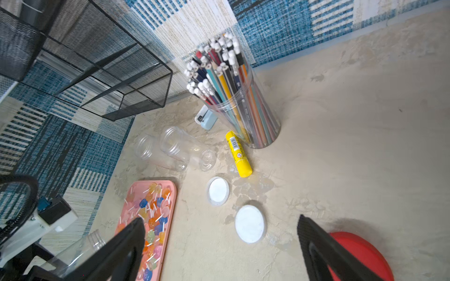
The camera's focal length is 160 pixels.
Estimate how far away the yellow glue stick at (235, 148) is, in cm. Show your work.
Physical size ≈ 10.0 cm
Edge pixels: (228, 132), (247, 176)
Size in the image = √((247 − 228)² + (176 − 132)²) = 48 px
Distance from the camera = focal length × physical size / size in the image = 160 × 10.0 / 48 = 33.3 cm
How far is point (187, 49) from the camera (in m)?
0.45
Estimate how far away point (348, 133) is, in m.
0.25
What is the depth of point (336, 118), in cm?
26.5
